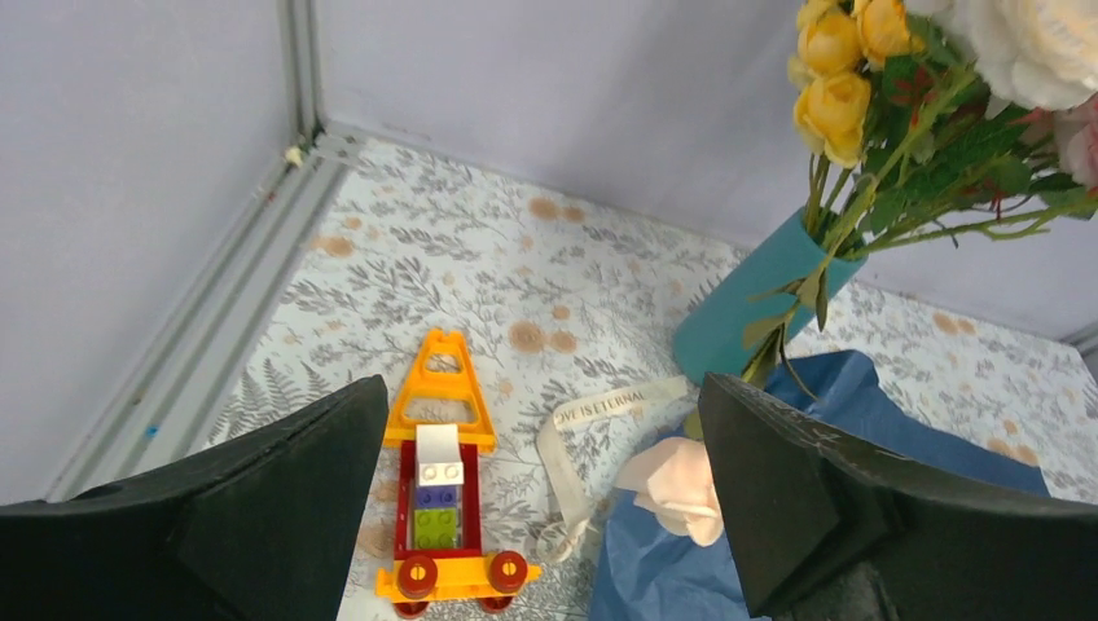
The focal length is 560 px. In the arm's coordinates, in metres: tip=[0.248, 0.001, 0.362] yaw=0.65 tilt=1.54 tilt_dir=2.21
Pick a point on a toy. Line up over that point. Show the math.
Toy: pixel (444, 569)
Spot straight below the gripper: (425, 617)
Error right in the picture ≈ 0.007 m
Error up in the picture ≈ 0.024 m
Picture right, in the arm's axes = (cos(yaw), sin(yaw)) = (cos(0.65), sin(0.65)) = (0.796, 0.605)
Picture up, in the arm's axes = (-sin(yaw), cos(yaw)) = (-0.605, 0.796)
Move = error right * picture right + error up * picture up = 0.007 * (0.796, 0.605) + 0.024 * (-0.605, 0.796) = (-0.009, 0.023) m
Target = tip + move = (0.248, 0.001) + (-0.009, 0.023) = (0.239, 0.024) m
Distance to move = sqrt((-0.009)^2 + 0.023^2) = 0.025 m
Lined up to begin with (within 0.02 m)? 0.025 >= 0.02, so no
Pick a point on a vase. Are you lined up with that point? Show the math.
Vase: pixel (787, 258)
Spot straight below the gripper: (425, 617)
Error right in the picture ≈ 0.259 m
Error up in the picture ≈ 0.258 m
Picture right, in the arm's axes = (cos(yaw), sin(yaw)) = (cos(0.65), sin(0.65)) = (0.796, 0.605)
Picture up, in the arm's axes = (-sin(yaw), cos(yaw)) = (-0.605, 0.796)
Move = error right * picture right + error up * picture up = 0.259 * (0.796, 0.605) + 0.258 * (-0.605, 0.796) = (0.050, 0.362) m
Target = tip + move = (0.248, 0.001) + (0.050, 0.362) = (0.298, 0.363) m
Distance to move = sqrt(0.050^2 + 0.362^2) = 0.365 m
Lined up (within 0.02 m)? 0.365 >= 0.02, so no
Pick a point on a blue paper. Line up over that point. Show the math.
Blue paper: pixel (664, 581)
Spot straight below the gripper: (425, 617)
Error right in the picture ≈ 0.197 m
Error up in the picture ≈ 0.035 m
Picture right, in the arm's axes = (cos(yaw), sin(yaw)) = (cos(0.65), sin(0.65)) = (0.796, 0.605)
Picture up, in the arm's axes = (-sin(yaw), cos(yaw)) = (-0.605, 0.796)
Move = error right * picture right + error up * picture up = 0.197 * (0.796, 0.605) + 0.035 * (-0.605, 0.796) = (0.136, 0.147) m
Target = tip + move = (0.248, 0.001) + (0.136, 0.147) = (0.384, 0.148) m
Distance to move = sqrt(0.136^2 + 0.147^2) = 0.200 m
Lined up to begin with (within 0.02 m)? 0.200 >= 0.02, so no
